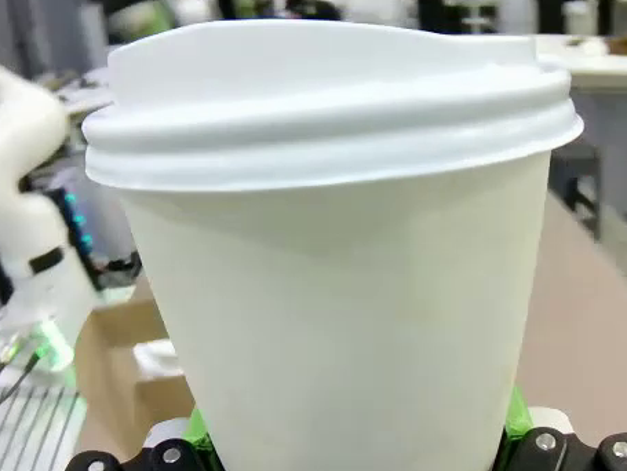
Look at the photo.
Work out how far point (503, 415) is from the camera's viewpoint.
9 centimetres.
i need the depth for point (587, 358)
42 centimetres.
From the camera, how far is point (211, 350)?
8 centimetres.
does point (53, 211) exceed 29 centimetres in distance from the camera
Reply YES or NO.
YES.
Tell me: point (18, 196) or point (533, 340), which is nearer the camera?
Point (533, 340).
In the actual world, point (533, 340) is how far from point (18, 196)?
66 centimetres.
What is the distance between the camera and point (208, 269)?
7 centimetres.
Say how far point (587, 358) is from point (208, 269).
46 centimetres.
